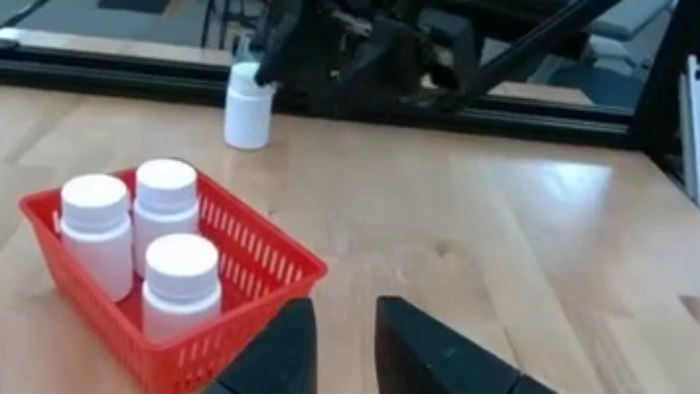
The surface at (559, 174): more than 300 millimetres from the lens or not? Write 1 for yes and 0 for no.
1

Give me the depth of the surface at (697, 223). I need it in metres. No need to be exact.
0.58 metres.

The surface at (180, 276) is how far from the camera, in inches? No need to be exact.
12 inches.

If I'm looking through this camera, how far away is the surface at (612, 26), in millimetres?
884 millimetres.

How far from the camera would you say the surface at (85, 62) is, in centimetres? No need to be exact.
67 centimetres.

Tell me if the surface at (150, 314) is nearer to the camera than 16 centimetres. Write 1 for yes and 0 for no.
0

